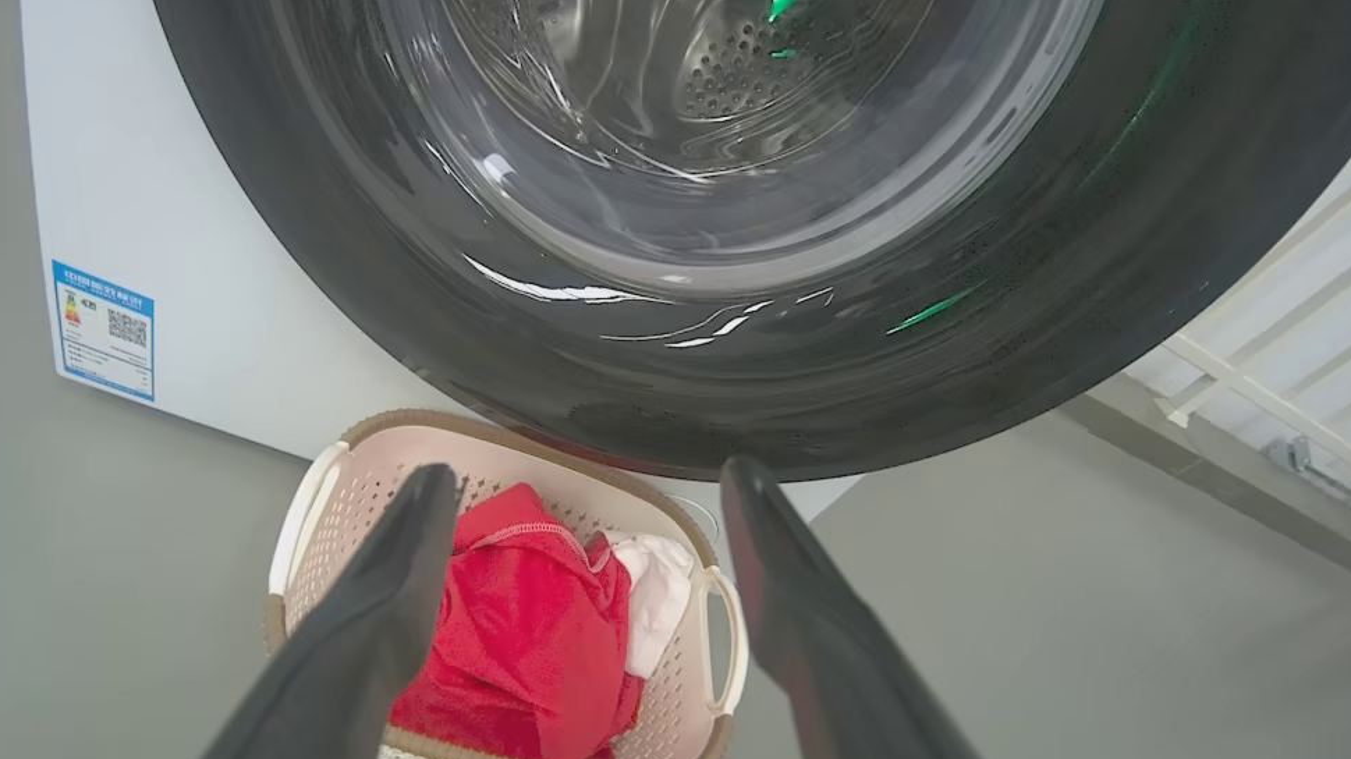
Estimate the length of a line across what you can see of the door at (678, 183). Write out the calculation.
True size ≈ 47.4 cm
Edges: (241, 183), (1328, 183)
Size in pixels = 1328 − 241 = 1087 px
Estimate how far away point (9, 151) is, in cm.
66.6
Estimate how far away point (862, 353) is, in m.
0.38
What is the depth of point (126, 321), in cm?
48.4
